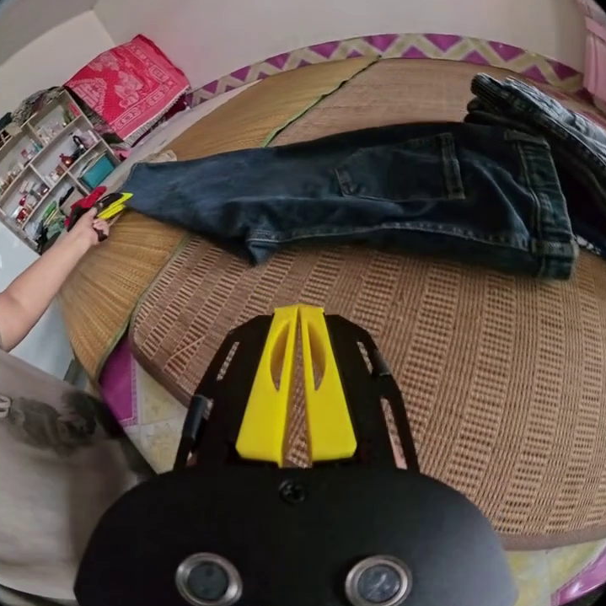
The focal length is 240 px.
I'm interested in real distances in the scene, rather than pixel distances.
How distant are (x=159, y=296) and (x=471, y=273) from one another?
0.58 meters

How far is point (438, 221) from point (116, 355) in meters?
0.66

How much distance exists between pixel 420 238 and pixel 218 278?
35.7 centimetres

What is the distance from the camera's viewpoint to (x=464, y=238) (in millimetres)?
271

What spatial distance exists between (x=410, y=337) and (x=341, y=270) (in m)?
0.15

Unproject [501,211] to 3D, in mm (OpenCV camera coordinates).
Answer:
(269, -128, 247)

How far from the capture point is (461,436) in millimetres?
217

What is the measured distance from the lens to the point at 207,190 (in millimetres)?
573

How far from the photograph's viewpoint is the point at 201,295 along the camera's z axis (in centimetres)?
43.3

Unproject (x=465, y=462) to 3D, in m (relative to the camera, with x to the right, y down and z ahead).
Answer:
(0.188, 0.180, 0.199)

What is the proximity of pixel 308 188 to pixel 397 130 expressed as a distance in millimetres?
241

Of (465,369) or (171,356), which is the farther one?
(171,356)

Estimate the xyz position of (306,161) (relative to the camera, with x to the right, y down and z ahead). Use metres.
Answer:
(0.008, -0.334, 0.514)

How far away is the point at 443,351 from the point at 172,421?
1.361ft

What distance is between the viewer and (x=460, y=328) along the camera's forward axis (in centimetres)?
27.4

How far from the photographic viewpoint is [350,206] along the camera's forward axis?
0.35m

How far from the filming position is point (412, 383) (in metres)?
0.27

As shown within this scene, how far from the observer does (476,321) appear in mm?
270

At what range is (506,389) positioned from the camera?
21.6 centimetres

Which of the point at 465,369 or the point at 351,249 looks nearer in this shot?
the point at 465,369
